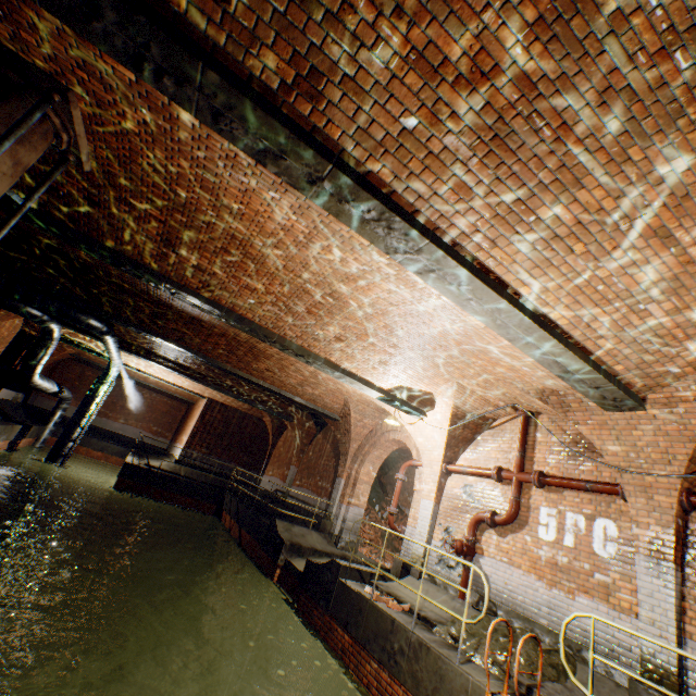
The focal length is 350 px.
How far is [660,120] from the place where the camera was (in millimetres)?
2570

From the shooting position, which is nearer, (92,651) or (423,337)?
(423,337)

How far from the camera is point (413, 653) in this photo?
5598 millimetres

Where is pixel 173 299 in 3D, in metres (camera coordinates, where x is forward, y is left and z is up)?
(8.98, 4.51, 1.25)

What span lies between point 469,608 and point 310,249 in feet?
25.6

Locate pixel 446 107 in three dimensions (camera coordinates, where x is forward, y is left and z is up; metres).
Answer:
(2.82, -0.80, 1.95)

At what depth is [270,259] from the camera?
233 inches

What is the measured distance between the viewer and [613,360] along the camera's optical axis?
493 cm

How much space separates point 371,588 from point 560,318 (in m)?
6.71

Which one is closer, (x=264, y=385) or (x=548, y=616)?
(x=548, y=616)

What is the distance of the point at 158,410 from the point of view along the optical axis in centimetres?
2814

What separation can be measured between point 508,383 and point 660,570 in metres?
3.52

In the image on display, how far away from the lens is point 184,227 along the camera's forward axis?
5.82 metres

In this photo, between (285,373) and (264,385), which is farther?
(264,385)

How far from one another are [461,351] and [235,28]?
5.61 meters

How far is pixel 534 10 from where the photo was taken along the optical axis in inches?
88.8

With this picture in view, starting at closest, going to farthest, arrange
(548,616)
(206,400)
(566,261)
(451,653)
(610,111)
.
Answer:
(610,111) → (566,261) → (451,653) → (548,616) → (206,400)

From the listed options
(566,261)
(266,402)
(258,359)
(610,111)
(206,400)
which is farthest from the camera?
(206,400)

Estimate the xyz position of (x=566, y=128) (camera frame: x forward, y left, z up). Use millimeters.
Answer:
(2771, -1737, 1745)

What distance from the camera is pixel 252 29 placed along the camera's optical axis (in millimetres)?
2648

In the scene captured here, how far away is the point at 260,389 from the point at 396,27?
14681 millimetres

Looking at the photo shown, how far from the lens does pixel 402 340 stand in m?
7.09

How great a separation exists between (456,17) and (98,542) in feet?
67.6
